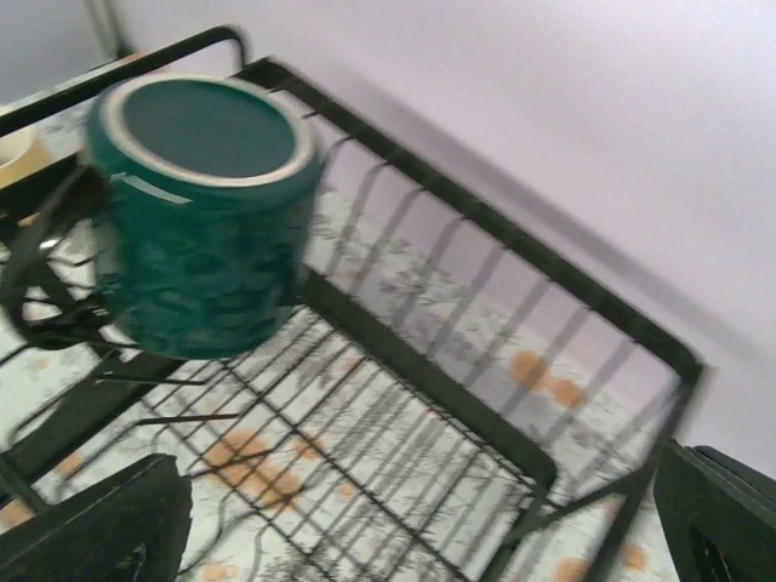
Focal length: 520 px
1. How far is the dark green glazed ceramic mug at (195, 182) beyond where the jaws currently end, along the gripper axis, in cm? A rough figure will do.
Something like 9 cm.
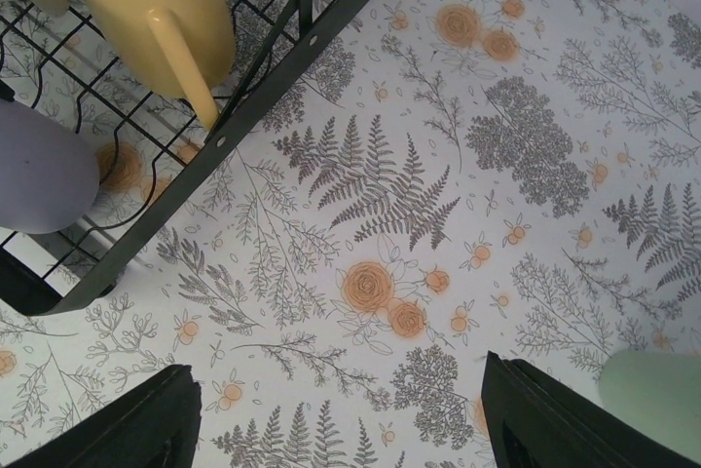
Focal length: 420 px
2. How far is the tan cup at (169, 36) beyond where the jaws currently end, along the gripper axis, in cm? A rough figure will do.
Something like 17 cm.
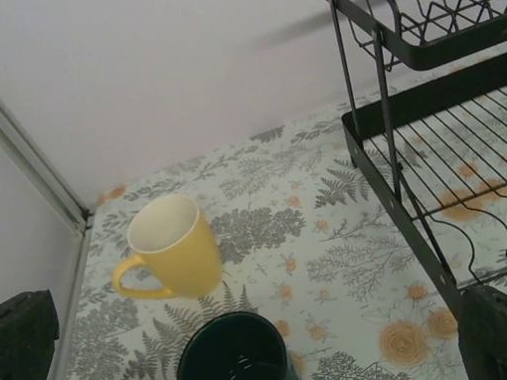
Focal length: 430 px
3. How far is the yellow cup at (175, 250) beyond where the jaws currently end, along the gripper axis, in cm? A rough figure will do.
Something like 27 cm.
